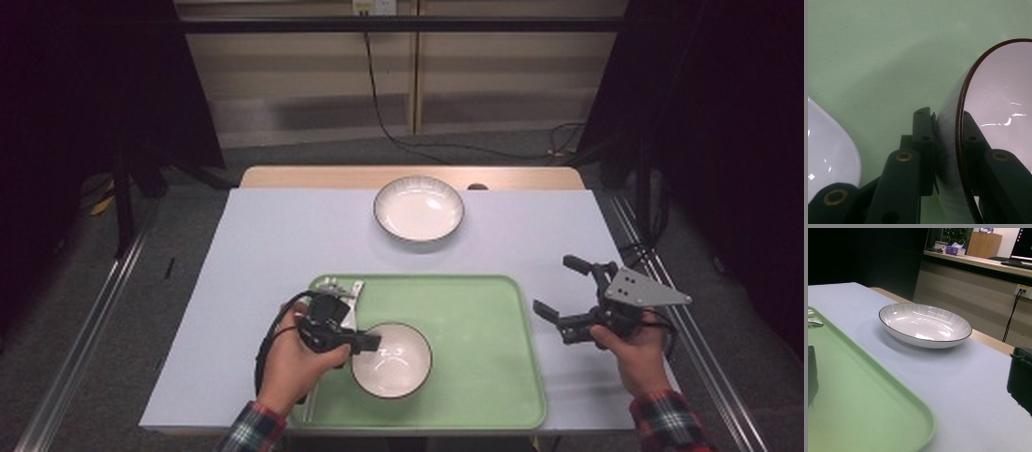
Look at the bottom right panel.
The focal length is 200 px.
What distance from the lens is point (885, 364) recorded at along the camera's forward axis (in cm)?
29.4

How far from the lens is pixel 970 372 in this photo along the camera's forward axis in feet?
1.05

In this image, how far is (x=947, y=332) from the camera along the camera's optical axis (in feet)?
1.40

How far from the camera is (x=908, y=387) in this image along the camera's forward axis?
0.857ft

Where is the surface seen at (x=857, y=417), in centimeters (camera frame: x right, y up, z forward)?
(-6.4, -8.0, 19.9)

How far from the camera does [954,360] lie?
0.34 m

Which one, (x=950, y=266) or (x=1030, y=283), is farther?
(x=950, y=266)

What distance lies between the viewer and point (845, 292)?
57.4cm

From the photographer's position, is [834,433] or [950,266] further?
[950,266]

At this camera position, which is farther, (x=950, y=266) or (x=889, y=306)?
(x=950, y=266)

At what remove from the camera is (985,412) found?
9.84 inches

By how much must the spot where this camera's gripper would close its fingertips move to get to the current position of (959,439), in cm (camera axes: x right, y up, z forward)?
(4.5, -9.1, 9.6)

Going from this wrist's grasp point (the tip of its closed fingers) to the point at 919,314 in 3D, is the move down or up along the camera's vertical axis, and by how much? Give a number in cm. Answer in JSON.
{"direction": "up", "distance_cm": 6.7}

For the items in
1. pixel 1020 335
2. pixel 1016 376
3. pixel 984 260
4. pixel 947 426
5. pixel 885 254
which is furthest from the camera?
pixel 984 260

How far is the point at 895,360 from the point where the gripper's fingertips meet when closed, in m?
0.20

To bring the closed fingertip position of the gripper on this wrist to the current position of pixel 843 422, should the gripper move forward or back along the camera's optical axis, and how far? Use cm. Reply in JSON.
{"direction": "forward", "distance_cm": 7.9}

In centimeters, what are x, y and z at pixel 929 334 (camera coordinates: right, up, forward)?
(1.8, 1.0, 41.0)

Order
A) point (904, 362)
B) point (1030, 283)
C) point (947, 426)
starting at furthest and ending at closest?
point (1030, 283) → point (904, 362) → point (947, 426)

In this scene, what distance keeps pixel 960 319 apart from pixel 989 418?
0.23 meters

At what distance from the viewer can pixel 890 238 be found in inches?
41.39

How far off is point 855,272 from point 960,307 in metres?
0.95

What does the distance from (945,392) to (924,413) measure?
0.06 metres

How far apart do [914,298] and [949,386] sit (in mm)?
1692

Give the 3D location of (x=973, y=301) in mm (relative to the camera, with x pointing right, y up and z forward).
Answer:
(394, 290, 1580)

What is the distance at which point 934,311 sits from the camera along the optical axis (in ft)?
1.55

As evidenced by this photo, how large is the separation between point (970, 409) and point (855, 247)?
897 mm

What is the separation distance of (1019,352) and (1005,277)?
1.45m
